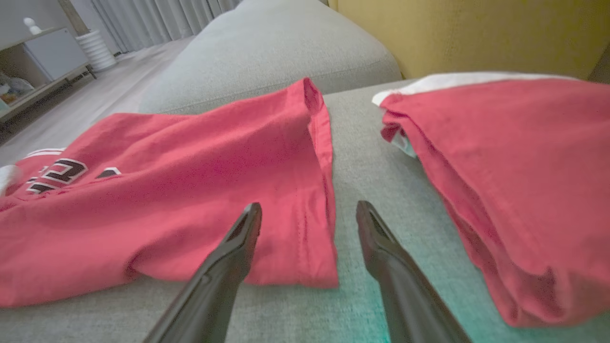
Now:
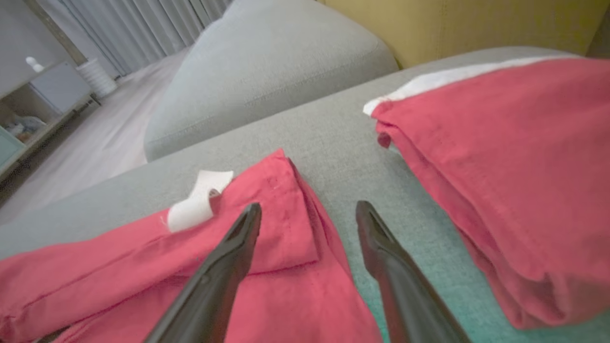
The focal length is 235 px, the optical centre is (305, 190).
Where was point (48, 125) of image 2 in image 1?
[37, 89]
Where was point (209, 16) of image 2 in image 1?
[221, 7]
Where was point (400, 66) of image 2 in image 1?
[404, 78]
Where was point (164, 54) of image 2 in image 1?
[169, 38]
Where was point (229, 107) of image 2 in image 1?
[231, 92]
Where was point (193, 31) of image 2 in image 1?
[202, 20]
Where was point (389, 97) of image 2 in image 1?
[399, 91]
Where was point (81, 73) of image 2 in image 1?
[80, 43]
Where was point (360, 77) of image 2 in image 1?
[366, 83]
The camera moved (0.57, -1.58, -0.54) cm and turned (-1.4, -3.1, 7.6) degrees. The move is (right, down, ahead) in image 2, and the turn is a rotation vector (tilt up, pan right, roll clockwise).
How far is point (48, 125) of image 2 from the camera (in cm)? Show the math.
In image 1: (37, 89)
Lens distortion: too large to triangulate
Depth ≈ 184.3 cm
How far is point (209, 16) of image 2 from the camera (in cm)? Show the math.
In image 1: (221, 7)
Lens distortion: small
With the camera's turn undone = (221, 7) rotated by (1.4, 3.1, -7.6) degrees = (210, 13)
Parallax in y = 13 − 16 = -3 px, too small to triangulate
Depth ≈ 272.1 cm
